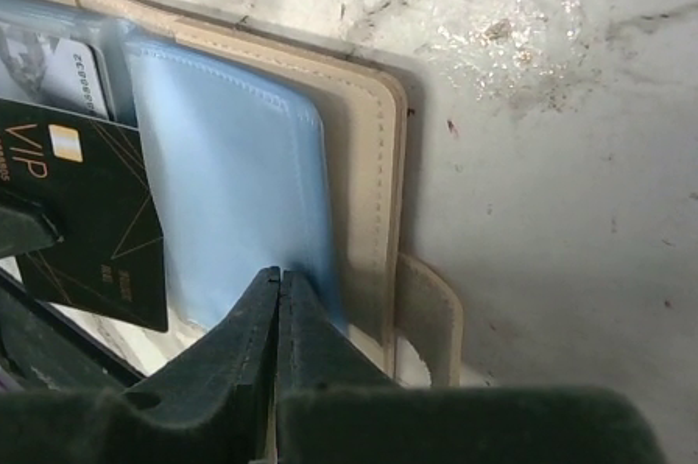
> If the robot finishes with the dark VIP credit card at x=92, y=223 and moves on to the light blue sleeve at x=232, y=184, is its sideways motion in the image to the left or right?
right
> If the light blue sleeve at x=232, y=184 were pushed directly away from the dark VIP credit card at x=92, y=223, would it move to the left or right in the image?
right
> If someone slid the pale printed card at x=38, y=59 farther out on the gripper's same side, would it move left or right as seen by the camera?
left
